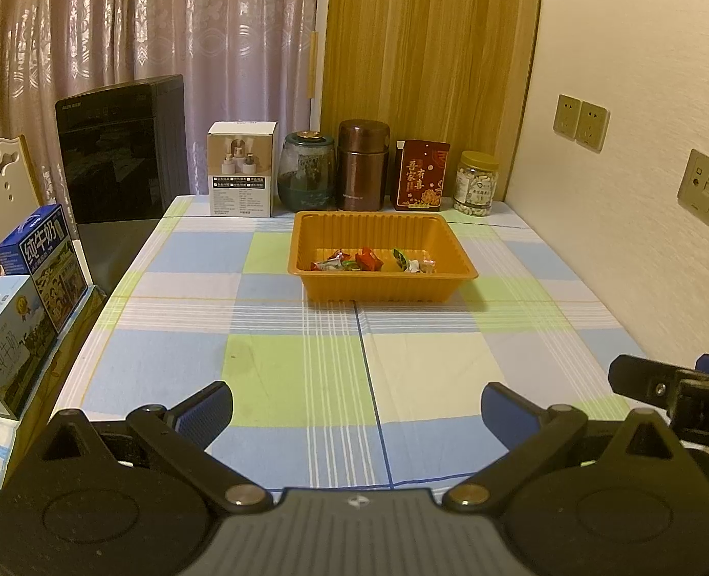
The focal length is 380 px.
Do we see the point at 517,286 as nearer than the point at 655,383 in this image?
No

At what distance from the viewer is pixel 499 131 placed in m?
0.865

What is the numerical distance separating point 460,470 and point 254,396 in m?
0.238

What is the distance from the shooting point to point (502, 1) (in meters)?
0.661

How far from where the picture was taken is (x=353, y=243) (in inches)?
27.46

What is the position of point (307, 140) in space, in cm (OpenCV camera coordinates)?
(-9.6, -30.3, 74.2)

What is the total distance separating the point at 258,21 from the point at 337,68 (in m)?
0.886

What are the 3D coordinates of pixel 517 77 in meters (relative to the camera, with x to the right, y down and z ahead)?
(0.401, -0.522, 0.780)

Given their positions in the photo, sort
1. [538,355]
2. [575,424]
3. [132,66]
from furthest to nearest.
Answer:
[132,66] > [538,355] > [575,424]

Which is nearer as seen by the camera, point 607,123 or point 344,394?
point 344,394

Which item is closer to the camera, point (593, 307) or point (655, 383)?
point (655, 383)

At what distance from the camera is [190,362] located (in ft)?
1.436

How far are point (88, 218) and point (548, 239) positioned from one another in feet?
4.019

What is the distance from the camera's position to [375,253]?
2.285 ft

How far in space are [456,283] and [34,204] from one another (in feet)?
5.078

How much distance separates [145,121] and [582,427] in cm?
101.9

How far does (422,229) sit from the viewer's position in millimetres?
697

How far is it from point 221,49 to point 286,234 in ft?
3.895

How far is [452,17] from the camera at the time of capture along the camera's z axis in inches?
27.00

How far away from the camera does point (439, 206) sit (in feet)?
2.836

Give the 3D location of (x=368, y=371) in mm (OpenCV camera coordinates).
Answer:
(17, 102, 459)

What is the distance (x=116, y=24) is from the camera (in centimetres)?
110.6

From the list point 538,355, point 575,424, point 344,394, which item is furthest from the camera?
point 538,355
